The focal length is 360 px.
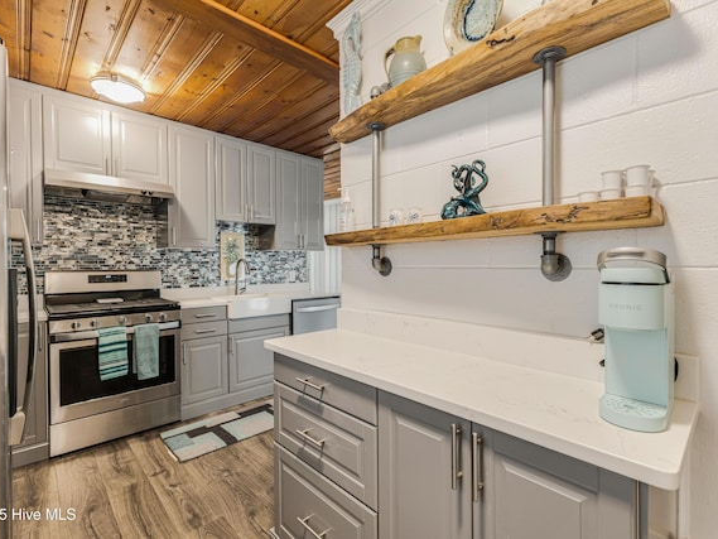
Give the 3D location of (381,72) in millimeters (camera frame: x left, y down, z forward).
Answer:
(-114, -975, 1771)

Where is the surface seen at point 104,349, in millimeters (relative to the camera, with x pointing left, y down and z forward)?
(1665, 520, 2370)

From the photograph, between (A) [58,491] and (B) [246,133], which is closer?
(A) [58,491]

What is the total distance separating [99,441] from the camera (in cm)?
242

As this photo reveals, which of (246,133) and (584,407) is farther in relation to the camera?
(246,133)

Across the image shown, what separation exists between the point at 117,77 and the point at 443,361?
258 centimetres

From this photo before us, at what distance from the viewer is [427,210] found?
5.15 feet

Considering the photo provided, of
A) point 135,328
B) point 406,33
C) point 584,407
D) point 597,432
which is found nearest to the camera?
point 597,432

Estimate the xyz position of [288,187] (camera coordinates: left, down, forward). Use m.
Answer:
(0.76, -0.88, 3.86)

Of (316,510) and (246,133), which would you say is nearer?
(316,510)

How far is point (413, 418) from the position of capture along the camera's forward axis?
103 cm

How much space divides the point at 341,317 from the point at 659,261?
4.72 ft

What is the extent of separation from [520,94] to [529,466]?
3.83 feet

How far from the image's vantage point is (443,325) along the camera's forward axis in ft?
4.83

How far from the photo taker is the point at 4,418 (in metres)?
0.93

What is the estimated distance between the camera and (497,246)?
1.31 meters

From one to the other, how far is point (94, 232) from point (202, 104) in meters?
1.33

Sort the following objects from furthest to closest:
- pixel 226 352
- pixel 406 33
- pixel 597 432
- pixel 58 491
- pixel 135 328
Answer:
pixel 226 352
pixel 135 328
pixel 58 491
pixel 406 33
pixel 597 432

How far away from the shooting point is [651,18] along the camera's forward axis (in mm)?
935

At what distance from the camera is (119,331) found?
2.43m

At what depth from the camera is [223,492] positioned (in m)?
1.96

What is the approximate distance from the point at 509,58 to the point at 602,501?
3.97 ft

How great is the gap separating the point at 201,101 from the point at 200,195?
0.80 metres
